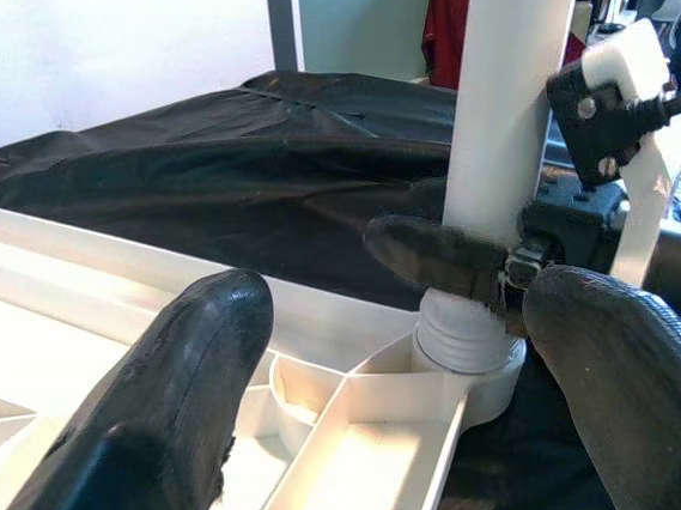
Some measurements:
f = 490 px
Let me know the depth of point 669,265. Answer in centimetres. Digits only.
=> 16.6
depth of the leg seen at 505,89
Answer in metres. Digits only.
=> 0.166
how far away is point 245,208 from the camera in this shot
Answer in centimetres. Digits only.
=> 39.1
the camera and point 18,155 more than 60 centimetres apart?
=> No.
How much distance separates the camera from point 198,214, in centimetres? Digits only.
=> 38.3
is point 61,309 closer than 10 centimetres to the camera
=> No.
